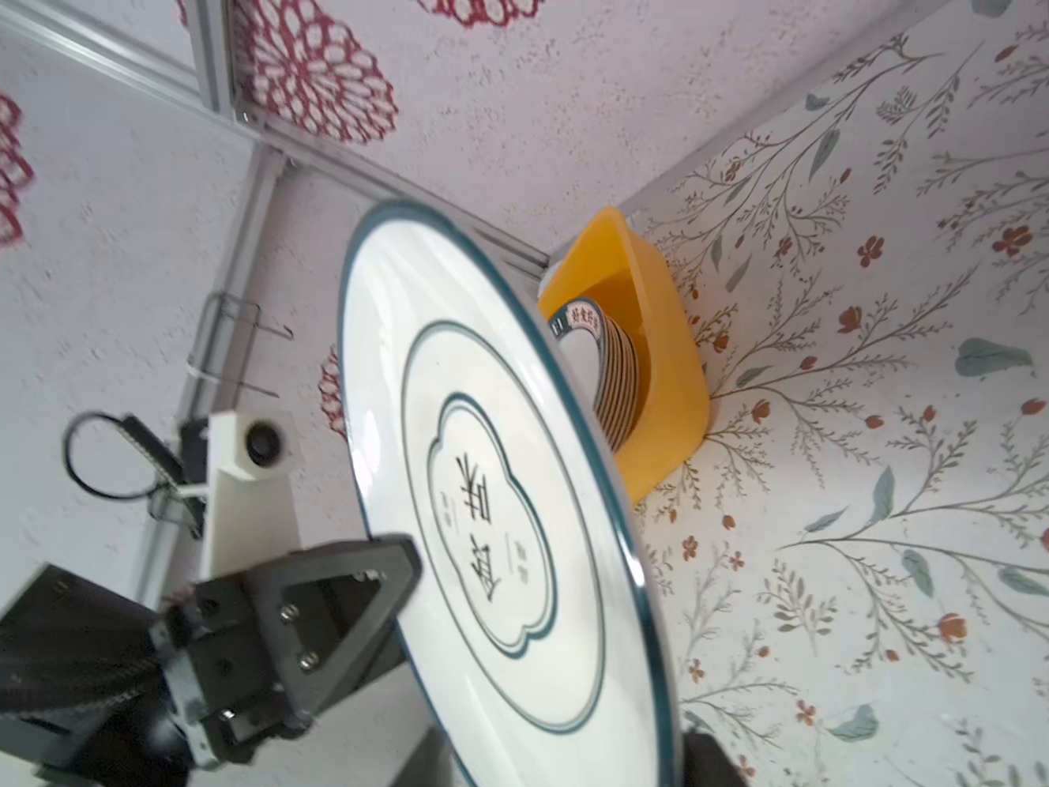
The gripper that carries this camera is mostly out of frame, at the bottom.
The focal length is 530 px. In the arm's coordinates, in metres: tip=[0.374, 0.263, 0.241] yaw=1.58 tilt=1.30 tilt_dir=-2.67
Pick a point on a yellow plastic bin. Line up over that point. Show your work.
Yellow plastic bin: at (641, 298)
Where the gripper would land: (628, 766)
Offset right in the picture ≈ -0.105 m (measured in the arm's xy plane; from this camera angle, the point appears right of the landing spot)
Offset up in the picture ≈ 0.292 m
Picture right, in the arm's axes = (cos(yaw), sin(yaw)) = (cos(1.58), sin(1.58)) = (-0.009, 1.000)
Picture up, in the arm's axes = (-sin(yaw), cos(yaw)) = (-1.000, -0.009)
Move = offset right × picture right + offset up × picture up = -0.105 × (-0.009, 1.000) + 0.292 × (-1.000, -0.009) = (-0.291, -0.108) m
Goal = tip + move = (0.374, 0.263) + (-0.291, -0.108) = (0.083, 0.155) m
Length of the move = √((-0.291)² + (-0.108)²) = 0.310 m
Lined up already (within 0.02 m)? 0.310 ≥ 0.02, so no
